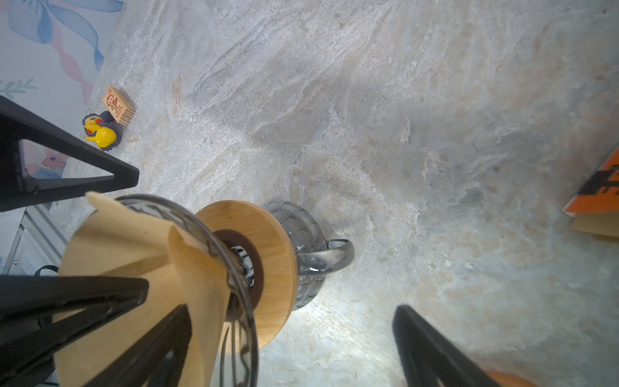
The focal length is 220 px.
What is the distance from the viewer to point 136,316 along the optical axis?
11.3 centimetres

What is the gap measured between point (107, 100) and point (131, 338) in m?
0.398

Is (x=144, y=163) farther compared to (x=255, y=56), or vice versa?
(x=144, y=163)

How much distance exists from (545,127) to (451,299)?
159 millimetres

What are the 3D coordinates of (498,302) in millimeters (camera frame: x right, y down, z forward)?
(177, 88, 186)

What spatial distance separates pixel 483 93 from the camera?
19.8 centimetres

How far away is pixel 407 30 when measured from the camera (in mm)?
222

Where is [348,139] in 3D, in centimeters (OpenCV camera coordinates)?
(6.0, -5.5, 23.7)

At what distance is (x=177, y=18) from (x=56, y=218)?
0.416 metres

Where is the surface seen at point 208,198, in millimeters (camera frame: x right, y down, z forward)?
(-117, 8, 296)

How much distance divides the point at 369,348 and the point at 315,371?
6.6cm

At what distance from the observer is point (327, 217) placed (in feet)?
0.787

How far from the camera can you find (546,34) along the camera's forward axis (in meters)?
0.185

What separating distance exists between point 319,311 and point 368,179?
144mm

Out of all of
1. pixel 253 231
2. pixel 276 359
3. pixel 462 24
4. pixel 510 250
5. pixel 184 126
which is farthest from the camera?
pixel 184 126

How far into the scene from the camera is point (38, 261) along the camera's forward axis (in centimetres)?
42.3

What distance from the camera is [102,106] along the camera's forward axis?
38.6 centimetres

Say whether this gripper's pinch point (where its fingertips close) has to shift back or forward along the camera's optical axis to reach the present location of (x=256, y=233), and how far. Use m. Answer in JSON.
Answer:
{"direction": "forward", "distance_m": 0.053}

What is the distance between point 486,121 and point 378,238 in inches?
5.49

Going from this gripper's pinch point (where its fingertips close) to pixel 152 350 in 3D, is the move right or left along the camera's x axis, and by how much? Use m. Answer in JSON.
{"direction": "left", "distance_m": 0.042}

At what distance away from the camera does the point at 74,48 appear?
0.408 metres

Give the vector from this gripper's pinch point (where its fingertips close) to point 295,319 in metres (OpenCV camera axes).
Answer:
(0.003, 0.084, 0.151)

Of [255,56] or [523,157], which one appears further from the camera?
[255,56]

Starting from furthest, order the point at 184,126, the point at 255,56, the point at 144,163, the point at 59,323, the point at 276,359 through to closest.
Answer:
1. the point at 144,163
2. the point at 184,126
3. the point at 255,56
4. the point at 276,359
5. the point at 59,323

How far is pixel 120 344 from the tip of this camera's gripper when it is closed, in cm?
8.9

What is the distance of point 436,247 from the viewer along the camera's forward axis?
0.204m
